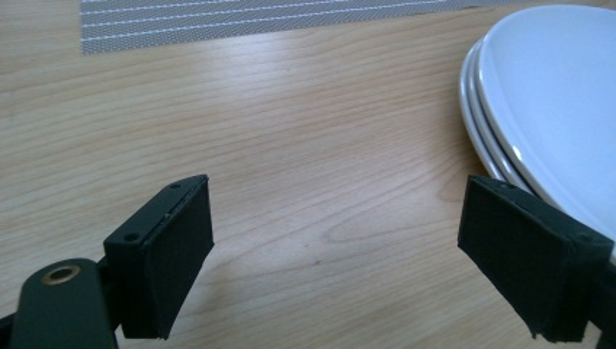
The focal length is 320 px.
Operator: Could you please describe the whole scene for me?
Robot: A light wooden surface fills most of the view, with a stack of white dishes at the right edge and part of a grey woven mat along the top. Two black gripper fingers reach in from the lower left and lower right, and the space between them is empty.
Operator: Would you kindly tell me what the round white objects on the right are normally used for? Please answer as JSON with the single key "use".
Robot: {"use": "serving food"}
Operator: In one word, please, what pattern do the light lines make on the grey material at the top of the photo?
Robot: Stripes
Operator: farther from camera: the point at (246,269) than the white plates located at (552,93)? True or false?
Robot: false
